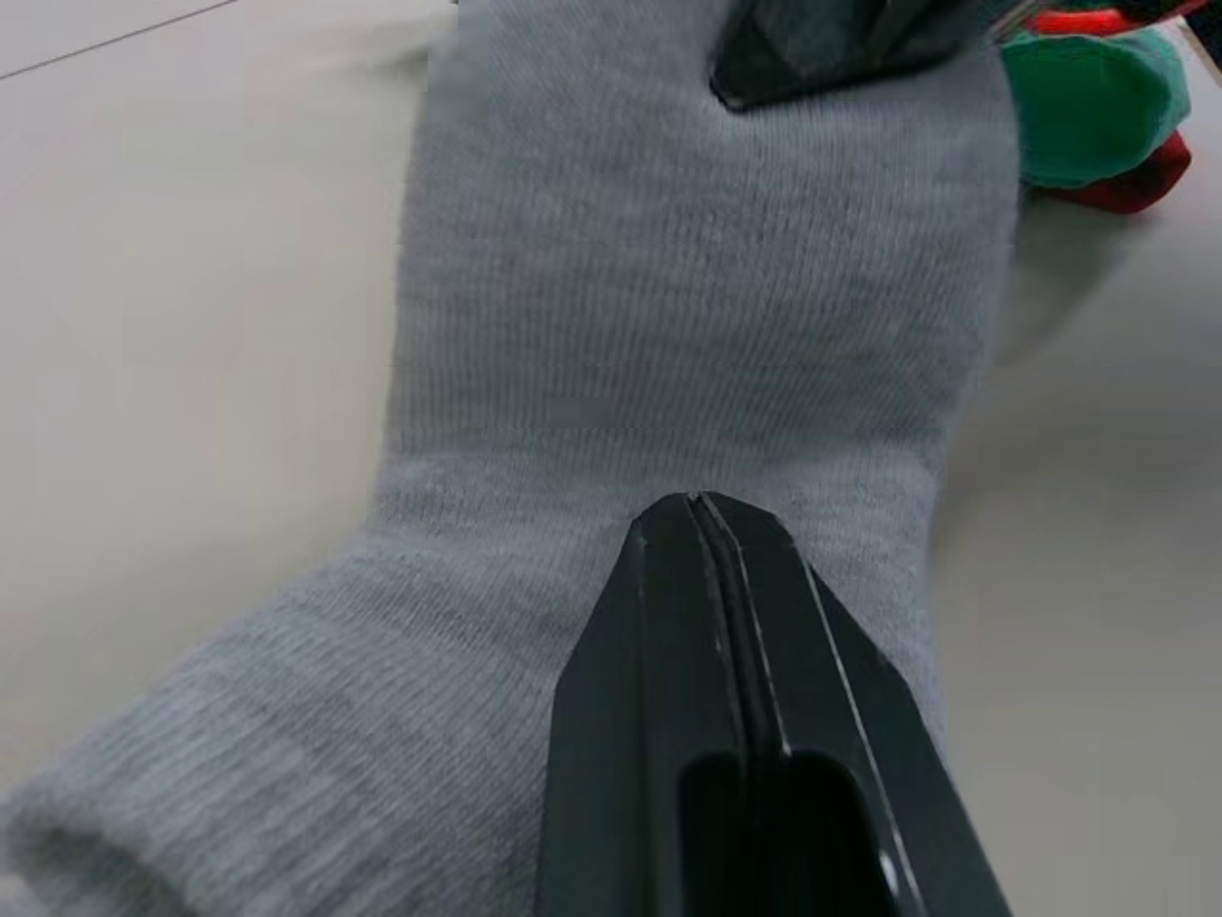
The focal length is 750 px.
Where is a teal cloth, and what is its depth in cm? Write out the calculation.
Location: (1100, 104)
Edge pixels: (1089, 37), (1113, 176)
Span in pixels = sqrt((1113 - 1089)^2 + (176 - 37)^2) = 141 px
True span ≈ 3.4 cm
Distance from the camera = focal length * true span / span in pixels = 750 * 3.4 / 141 = 18.1 cm
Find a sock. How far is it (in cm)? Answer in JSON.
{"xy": [669, 295], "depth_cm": 10.0}
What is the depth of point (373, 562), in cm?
8.8
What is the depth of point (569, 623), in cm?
8.5
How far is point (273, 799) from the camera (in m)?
0.060
